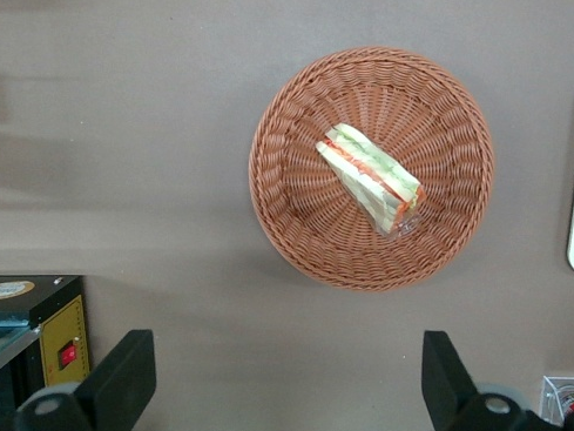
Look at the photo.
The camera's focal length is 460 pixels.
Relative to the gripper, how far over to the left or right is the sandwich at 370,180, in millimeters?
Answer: 62 millimeters right
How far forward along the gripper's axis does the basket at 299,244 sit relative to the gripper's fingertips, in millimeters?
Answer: 401 millimeters
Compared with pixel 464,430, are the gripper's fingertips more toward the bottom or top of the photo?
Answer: top
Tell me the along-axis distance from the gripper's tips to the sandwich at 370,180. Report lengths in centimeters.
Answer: 33.7 centimeters
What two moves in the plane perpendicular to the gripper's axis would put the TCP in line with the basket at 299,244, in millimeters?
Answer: 18 millimeters left and 82 millimeters down
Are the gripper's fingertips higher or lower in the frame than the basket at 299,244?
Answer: lower
